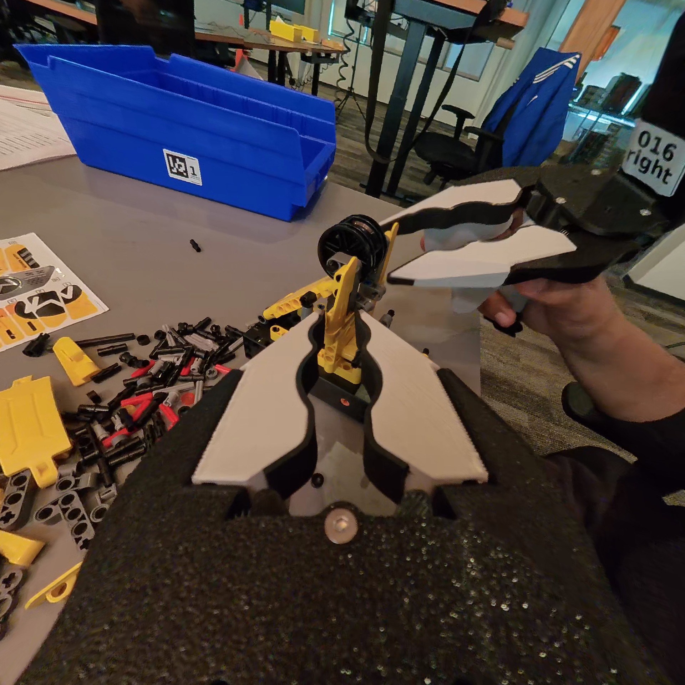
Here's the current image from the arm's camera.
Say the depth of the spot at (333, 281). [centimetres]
approximately 13.5 cm
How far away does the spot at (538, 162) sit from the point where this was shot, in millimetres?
approximately 1701 mm
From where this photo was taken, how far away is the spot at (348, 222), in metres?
approximately 0.137 m
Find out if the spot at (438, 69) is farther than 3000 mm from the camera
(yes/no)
yes
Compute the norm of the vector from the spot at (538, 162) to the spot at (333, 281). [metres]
approximately 2.209 m
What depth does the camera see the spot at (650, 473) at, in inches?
approximately 10.8 in
